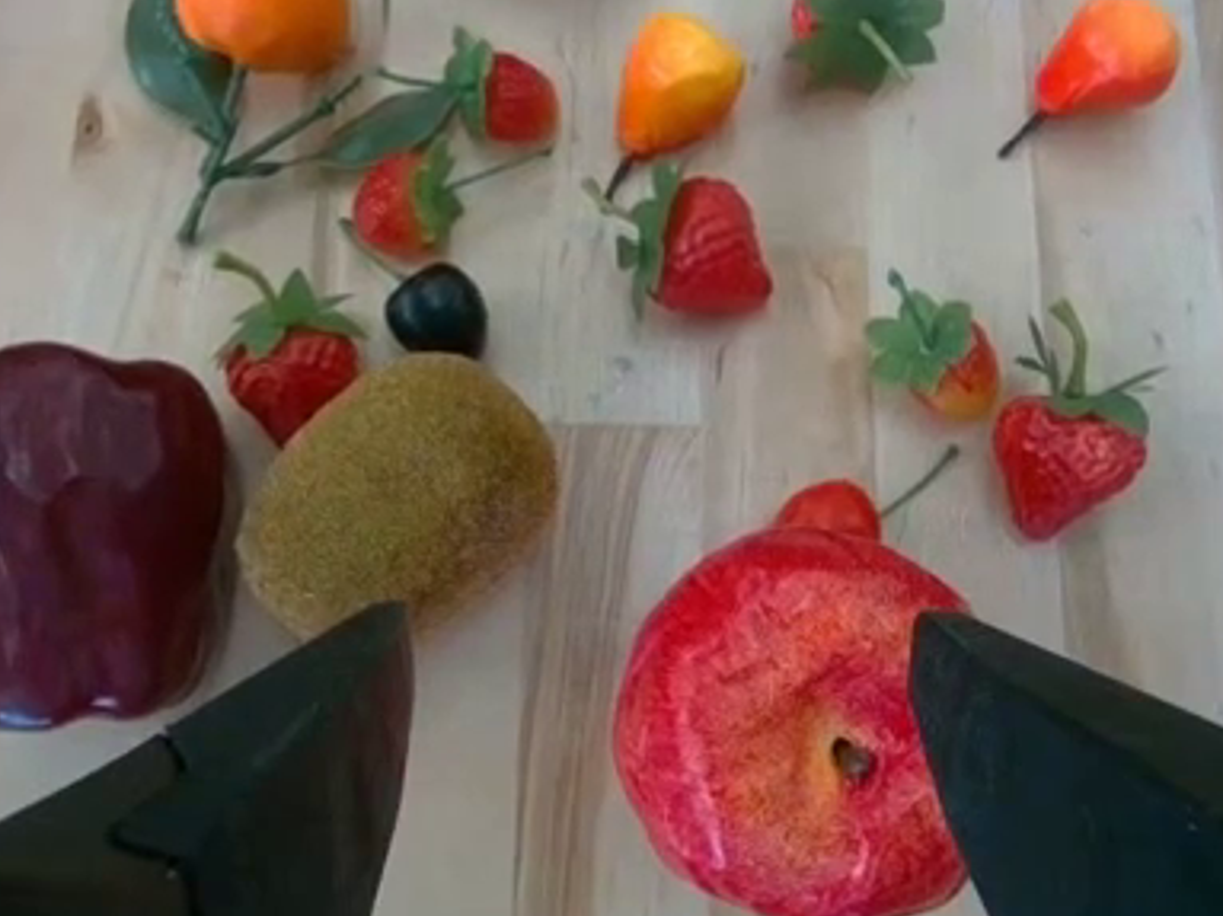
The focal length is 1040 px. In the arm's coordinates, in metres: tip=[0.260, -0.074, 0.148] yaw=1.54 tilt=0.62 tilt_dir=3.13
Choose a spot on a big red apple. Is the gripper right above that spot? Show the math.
Big red apple: at (793, 729)
Where the gripper would land: (635, 699)
Error right in the image: about 0.028 m
Error up in the image: about -0.006 m
Image right, in the arm's axes = (cos(yaw), sin(yaw)) = (cos(1.54), sin(1.54)) = (0.031, 1.000)
Image up, in the arm's axes = (-sin(yaw), cos(yaw)) = (-1.000, 0.031)
Move = error right * image right + error up * image up = 0.028 * (0.031, 1.000) + (-0.006) * (-1.000, 0.031) = (0.007, 0.028) m
New position = tip + move = (0.260, -0.074) + (0.007, 0.028) = (0.267, -0.046) m
Distance to move = sqrt(0.007^2 + 0.028^2) = 0.029 m
Lined up (within 0.02 m)? 0.029 >= 0.02, so no
